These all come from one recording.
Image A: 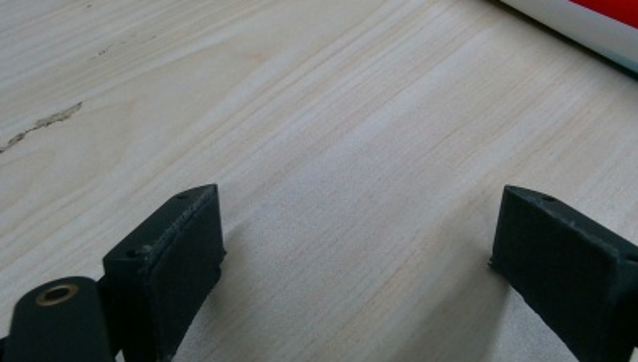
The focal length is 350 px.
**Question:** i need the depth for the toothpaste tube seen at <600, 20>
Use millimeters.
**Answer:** 126 millimeters.

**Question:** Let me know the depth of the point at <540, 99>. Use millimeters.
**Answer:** 130 millimeters.

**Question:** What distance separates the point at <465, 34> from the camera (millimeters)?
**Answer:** 147 millimeters.

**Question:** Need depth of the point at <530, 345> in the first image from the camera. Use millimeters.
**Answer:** 90 millimeters.

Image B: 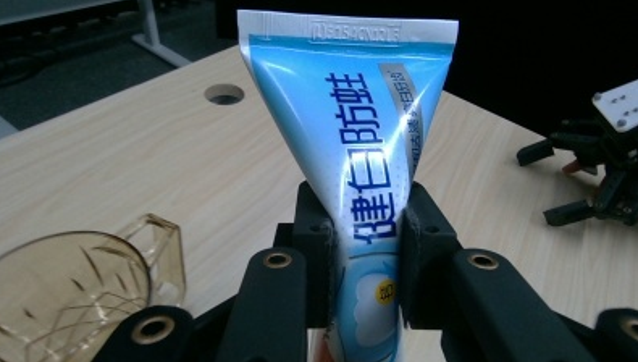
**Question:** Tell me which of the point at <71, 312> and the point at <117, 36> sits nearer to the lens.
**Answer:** The point at <71, 312>.

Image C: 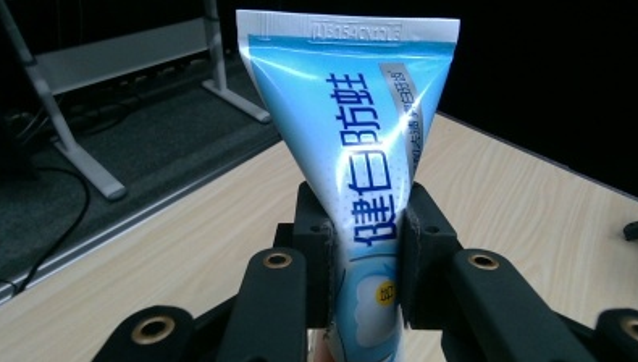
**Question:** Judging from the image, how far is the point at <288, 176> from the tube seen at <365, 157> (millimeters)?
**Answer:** 379 millimeters.

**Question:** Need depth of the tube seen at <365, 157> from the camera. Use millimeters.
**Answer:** 86 millimeters.

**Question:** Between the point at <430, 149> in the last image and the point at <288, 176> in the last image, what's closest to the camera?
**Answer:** The point at <288, 176> in the last image.

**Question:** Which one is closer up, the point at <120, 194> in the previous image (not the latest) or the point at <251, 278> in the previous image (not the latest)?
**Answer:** The point at <251, 278> in the previous image (not the latest).

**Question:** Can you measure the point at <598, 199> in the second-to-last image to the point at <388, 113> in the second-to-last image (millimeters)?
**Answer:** 367 millimeters.

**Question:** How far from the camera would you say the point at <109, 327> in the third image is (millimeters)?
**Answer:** 303 millimeters.

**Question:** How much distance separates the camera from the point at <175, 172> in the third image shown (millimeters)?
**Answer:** 1426 millimeters.

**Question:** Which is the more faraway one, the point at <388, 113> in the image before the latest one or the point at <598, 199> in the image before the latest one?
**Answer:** The point at <598, 199> in the image before the latest one.

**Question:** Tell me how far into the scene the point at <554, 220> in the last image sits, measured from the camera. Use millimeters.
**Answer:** 443 millimeters.

